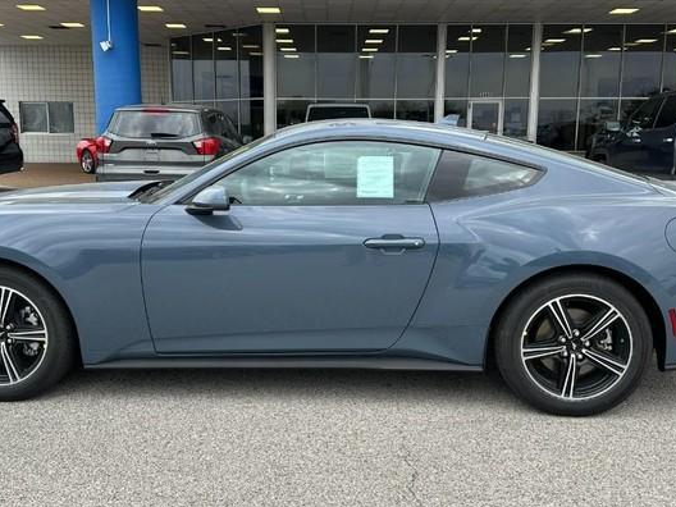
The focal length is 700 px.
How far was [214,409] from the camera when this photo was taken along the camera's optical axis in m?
3.63

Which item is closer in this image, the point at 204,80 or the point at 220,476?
the point at 220,476

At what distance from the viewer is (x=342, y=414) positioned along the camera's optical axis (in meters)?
3.60

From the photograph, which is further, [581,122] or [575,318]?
[581,122]

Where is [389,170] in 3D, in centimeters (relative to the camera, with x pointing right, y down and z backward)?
(27, -43, -366)

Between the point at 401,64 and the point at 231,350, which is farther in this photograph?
the point at 401,64

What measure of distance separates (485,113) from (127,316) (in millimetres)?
20123

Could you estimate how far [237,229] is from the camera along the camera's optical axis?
351 centimetres

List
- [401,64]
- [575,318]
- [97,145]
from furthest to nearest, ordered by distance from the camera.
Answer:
1. [401,64]
2. [97,145]
3. [575,318]

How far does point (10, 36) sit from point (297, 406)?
978 inches

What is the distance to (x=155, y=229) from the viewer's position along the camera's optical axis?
352 cm

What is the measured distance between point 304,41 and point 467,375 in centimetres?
1923

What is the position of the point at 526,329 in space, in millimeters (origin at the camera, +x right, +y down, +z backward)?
(938, 378, -3521)

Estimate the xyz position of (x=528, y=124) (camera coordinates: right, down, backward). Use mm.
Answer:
(5963, -4045, -22105)

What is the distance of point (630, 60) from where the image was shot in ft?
72.5

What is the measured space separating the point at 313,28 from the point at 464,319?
19632 mm

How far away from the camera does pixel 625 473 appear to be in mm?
3039

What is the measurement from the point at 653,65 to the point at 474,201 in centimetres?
2156

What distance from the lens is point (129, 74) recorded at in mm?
15000

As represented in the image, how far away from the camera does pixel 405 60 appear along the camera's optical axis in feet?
71.8

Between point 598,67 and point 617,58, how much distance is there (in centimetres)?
69

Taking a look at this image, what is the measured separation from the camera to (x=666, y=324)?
11.5 feet

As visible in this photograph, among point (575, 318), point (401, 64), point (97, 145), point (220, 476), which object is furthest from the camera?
point (401, 64)
